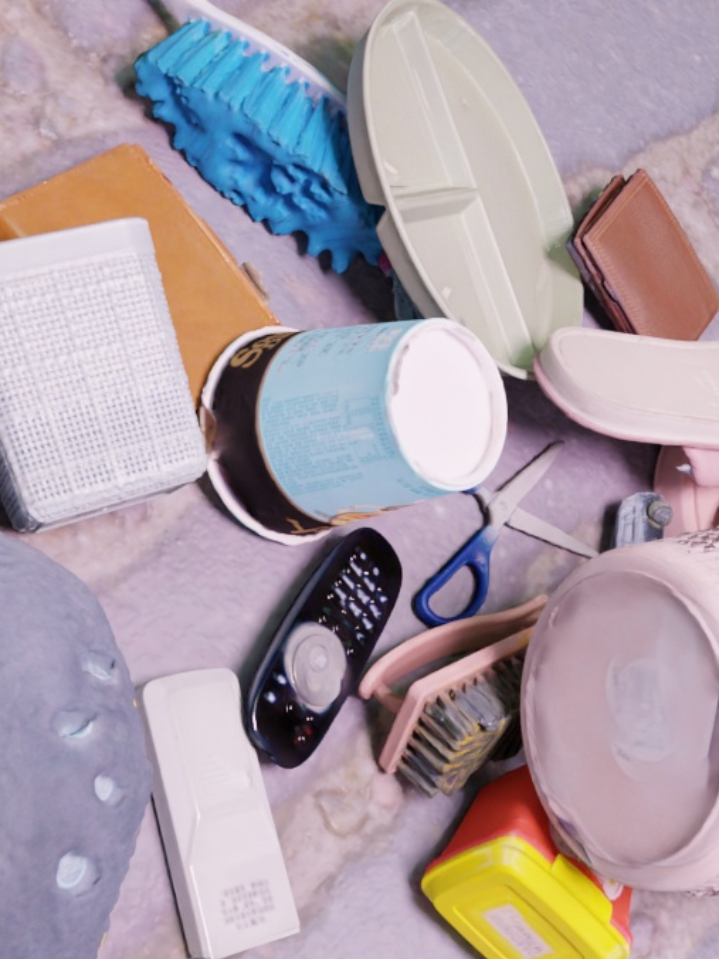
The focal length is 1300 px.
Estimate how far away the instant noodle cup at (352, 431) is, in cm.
62.3
